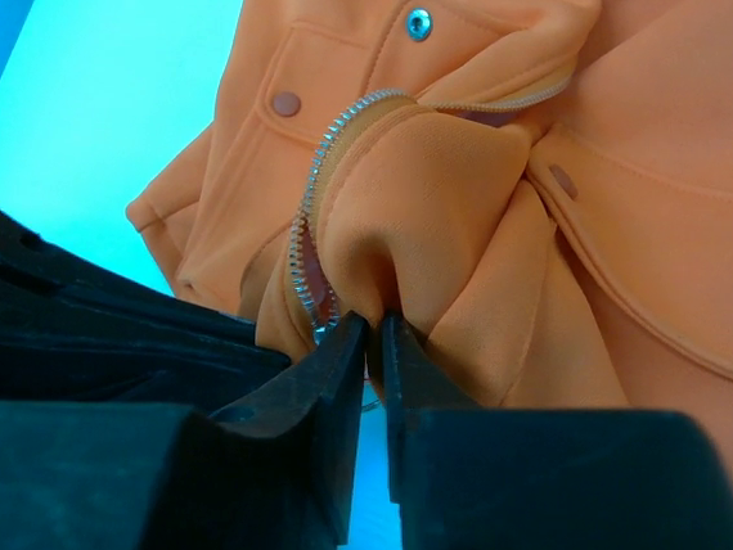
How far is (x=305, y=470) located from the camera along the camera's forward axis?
0.071m

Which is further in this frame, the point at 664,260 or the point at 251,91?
the point at 251,91

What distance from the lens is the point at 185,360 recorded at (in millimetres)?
152

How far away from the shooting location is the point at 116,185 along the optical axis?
400mm

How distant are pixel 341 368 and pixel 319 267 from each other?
0.049m

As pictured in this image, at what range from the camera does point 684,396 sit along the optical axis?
16.6cm

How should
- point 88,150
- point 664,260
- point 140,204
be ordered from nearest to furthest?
point 664,260 < point 140,204 < point 88,150

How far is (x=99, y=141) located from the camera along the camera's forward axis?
428mm

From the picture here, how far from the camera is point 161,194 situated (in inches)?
13.69

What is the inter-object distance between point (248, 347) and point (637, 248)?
5.61 inches

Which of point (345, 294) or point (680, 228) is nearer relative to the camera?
point (345, 294)

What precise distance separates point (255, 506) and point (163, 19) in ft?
1.552

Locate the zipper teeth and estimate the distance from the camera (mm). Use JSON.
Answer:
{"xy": [309, 211], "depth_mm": 145}

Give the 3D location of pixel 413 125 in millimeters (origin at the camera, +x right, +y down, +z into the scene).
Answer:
(13, -41, 137)

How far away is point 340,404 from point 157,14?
1.488 ft

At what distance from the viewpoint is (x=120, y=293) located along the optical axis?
15.5 centimetres

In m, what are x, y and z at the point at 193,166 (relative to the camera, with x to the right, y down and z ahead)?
(-0.114, -0.072, 0.337)

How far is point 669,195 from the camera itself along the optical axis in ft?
0.606
